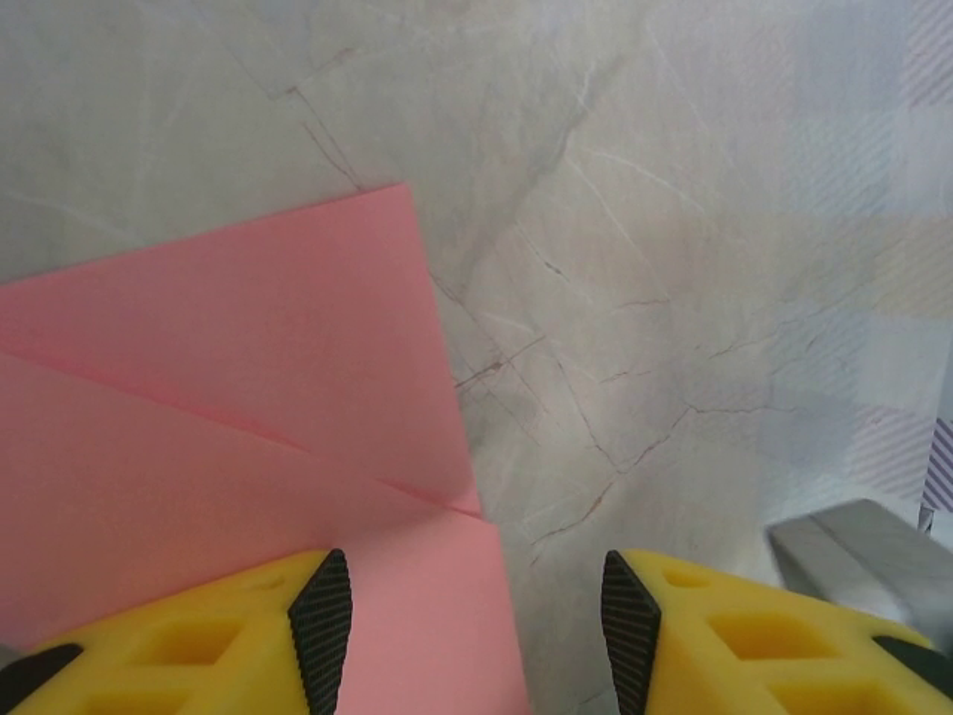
Q: Find the gripper displacement, left-right and up-down in the camera view, that aligns it with the pink paper seen at (286, 328).
A: left by 2.6 centimetres, then up by 4.0 centimetres
Q: what depth is the pink paper seen at (286, 328) at
A: 8.2 centimetres
